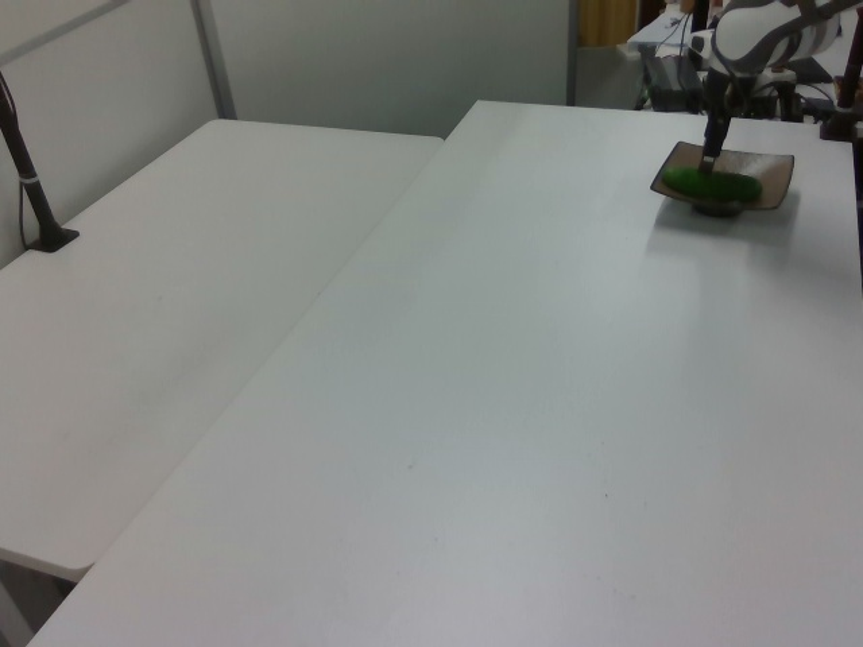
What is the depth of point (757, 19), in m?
1.090
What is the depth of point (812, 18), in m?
1.034
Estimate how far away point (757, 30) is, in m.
1.094
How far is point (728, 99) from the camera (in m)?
1.298
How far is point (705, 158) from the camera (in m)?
1.352
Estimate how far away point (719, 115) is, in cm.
131.9
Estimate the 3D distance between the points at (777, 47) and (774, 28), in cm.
3.5
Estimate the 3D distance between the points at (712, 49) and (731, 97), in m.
0.081
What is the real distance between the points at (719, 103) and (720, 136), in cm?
5.4
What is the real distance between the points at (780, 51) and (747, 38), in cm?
5.3
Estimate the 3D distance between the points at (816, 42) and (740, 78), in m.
0.160
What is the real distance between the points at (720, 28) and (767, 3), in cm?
7.5
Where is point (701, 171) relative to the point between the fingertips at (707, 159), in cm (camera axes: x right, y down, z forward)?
-2.3, 2.8, -4.1
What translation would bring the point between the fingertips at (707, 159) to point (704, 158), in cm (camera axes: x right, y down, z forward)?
-2.2, 0.8, -5.2
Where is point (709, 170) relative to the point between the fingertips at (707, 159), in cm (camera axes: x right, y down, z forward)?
-1.2, 2.8, -4.9
